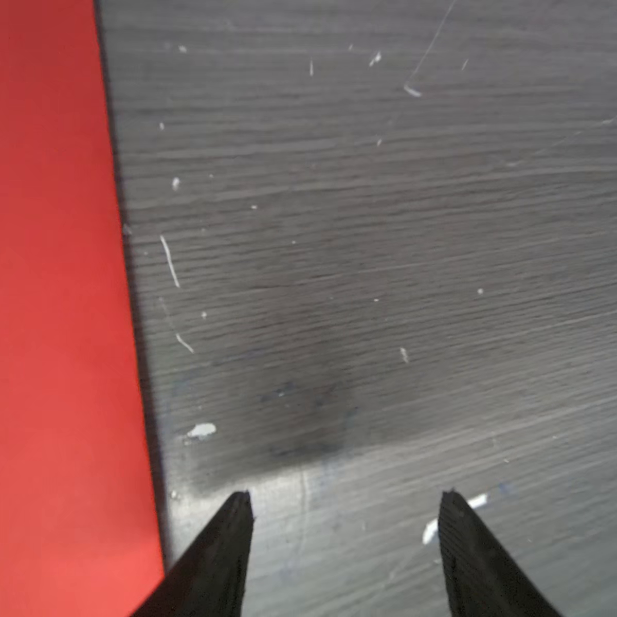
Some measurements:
Relative to the TCP, is the paper seen at [0, 294] off to the right?
A. Yes B. No
Answer: B
What vertical offset, in the gripper frame, lies between the paper seen at [0, 294] and the gripper's approach axis?
A. down by 4.6 centimetres B. up by 4.6 centimetres
Answer: B
